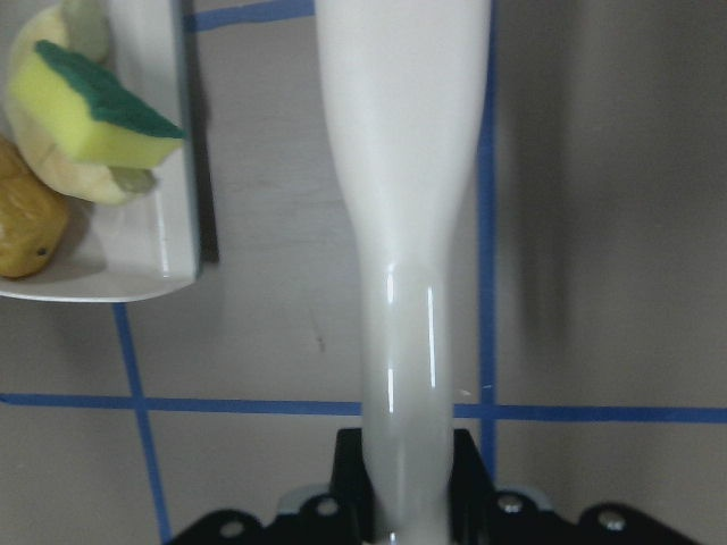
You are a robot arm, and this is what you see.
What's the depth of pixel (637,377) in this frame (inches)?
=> Approximately 11.6 inches
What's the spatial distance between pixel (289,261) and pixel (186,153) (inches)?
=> Approximately 3.4 inches
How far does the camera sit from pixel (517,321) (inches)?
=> Approximately 11.8 inches
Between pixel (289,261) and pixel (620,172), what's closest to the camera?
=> Pixel (620,172)
